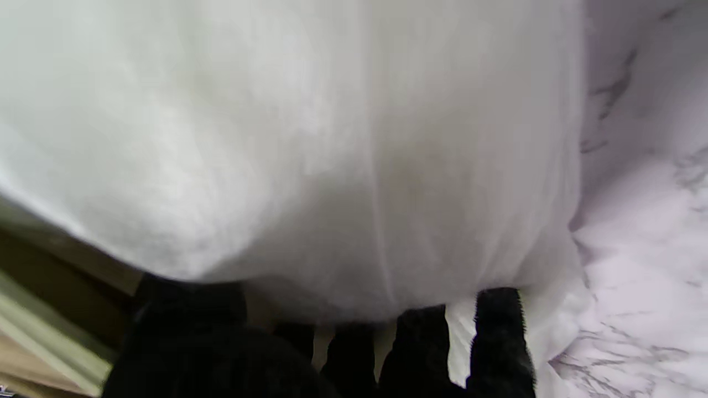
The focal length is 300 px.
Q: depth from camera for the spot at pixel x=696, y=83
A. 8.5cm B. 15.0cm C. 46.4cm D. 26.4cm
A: A
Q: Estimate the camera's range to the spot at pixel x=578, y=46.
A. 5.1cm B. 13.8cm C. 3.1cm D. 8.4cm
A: D
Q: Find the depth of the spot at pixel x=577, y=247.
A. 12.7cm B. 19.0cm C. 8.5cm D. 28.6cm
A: A
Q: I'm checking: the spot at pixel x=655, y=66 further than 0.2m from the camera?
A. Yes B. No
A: B
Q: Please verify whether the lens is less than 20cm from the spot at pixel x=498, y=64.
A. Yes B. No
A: A
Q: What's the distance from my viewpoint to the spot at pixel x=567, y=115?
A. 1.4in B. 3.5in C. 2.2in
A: B
